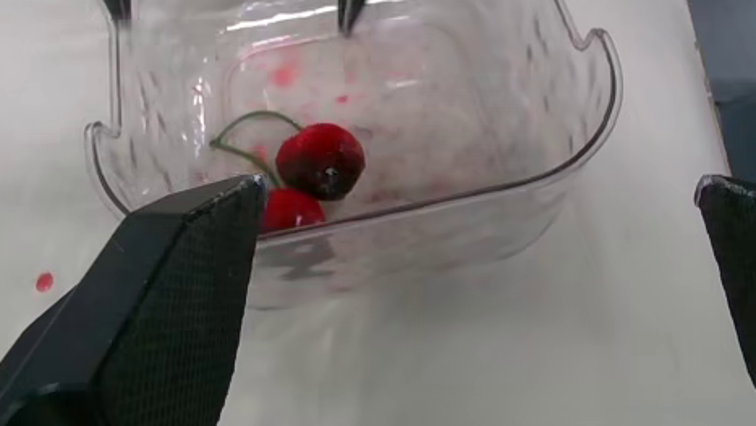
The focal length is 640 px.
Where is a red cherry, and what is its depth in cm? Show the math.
Position in the image: (319, 161)
Edges: (285, 141), (359, 178)
Span in pixels = √((359 - 285)² + (178 - 141)²) = 83 px
True span ≈ 3.0 cm
Distance from the camera = focal length · true span / span in pixels = 640 · 3.0 / 83 = 23.1 cm
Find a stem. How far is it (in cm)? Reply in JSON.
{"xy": [254, 161], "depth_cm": 24.8}
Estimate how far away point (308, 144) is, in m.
0.232
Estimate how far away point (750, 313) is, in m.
0.087
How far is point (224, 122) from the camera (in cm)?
25.6
